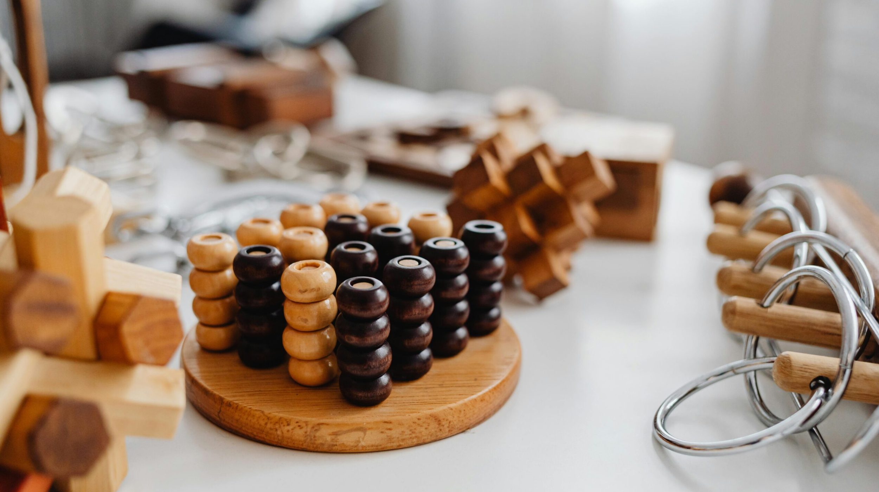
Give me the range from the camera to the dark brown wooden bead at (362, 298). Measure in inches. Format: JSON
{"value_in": 14.6}
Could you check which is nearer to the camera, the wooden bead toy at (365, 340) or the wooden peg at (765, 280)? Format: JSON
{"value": "wooden bead toy"}
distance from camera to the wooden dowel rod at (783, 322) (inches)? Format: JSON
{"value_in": 16.3}
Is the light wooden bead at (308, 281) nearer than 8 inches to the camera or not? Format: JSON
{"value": false}
